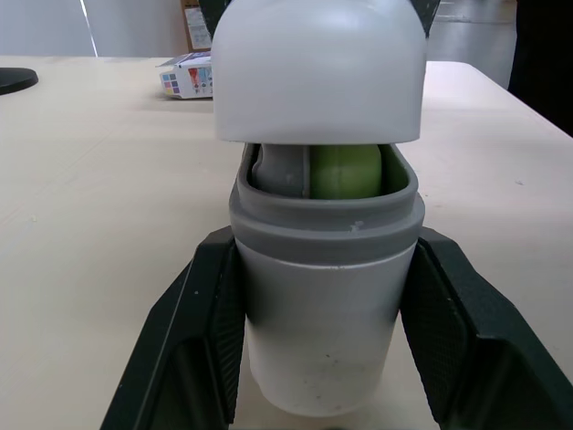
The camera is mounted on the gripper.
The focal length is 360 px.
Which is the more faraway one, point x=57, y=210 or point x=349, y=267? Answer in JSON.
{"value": "point x=57, y=210"}

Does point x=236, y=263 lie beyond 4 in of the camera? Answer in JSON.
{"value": false}

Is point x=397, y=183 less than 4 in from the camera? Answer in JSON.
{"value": true}

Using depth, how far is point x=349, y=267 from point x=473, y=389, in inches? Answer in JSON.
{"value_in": 1.2}

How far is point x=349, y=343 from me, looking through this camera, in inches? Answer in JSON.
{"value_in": 3.1}

